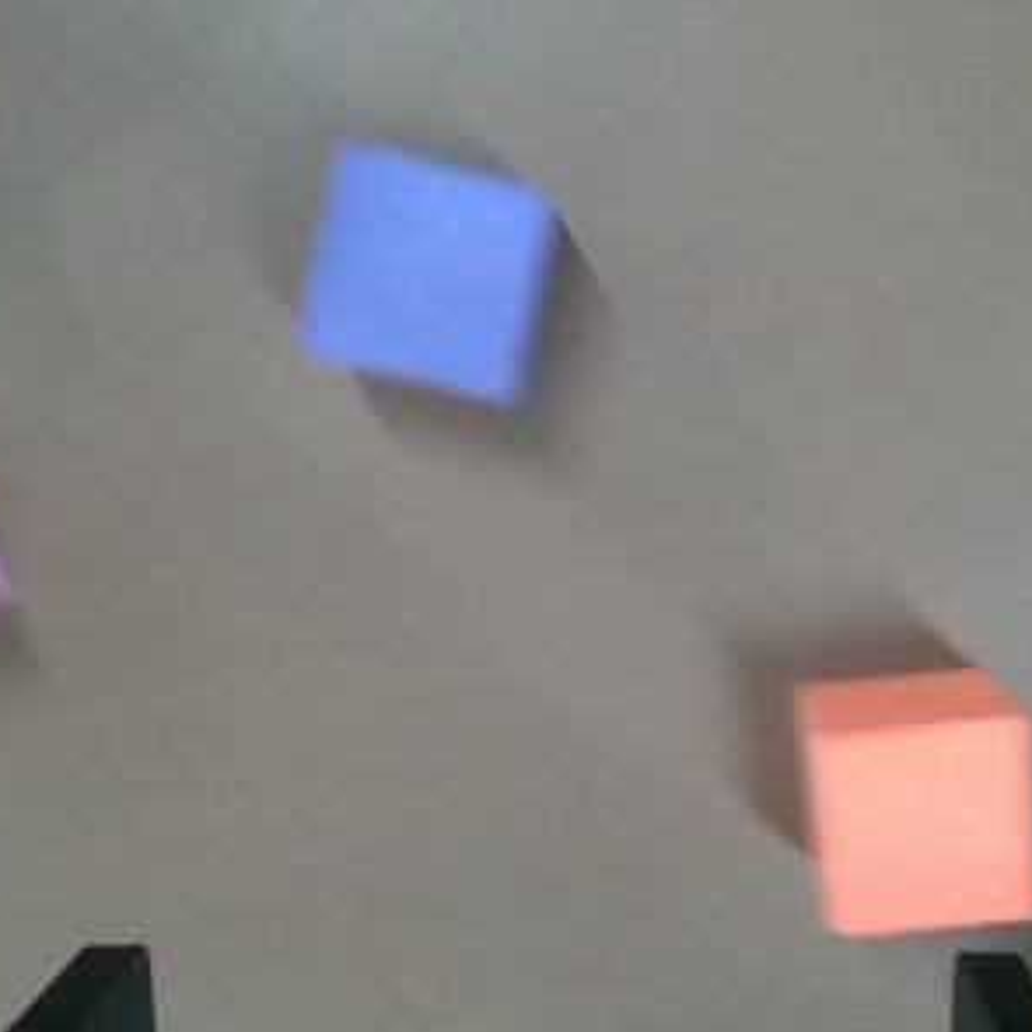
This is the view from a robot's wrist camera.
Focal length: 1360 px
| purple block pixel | (428,274) |
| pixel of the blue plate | not in the image |
